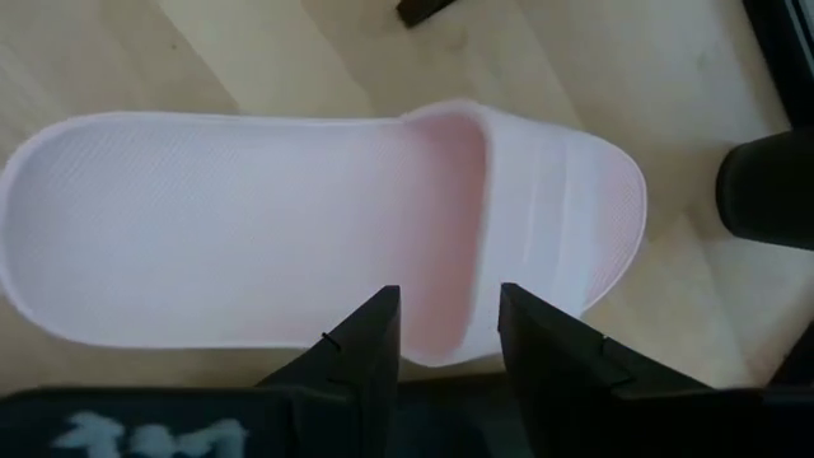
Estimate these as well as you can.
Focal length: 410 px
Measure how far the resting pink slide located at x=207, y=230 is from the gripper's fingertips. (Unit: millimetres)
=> Something like 110 millimetres.
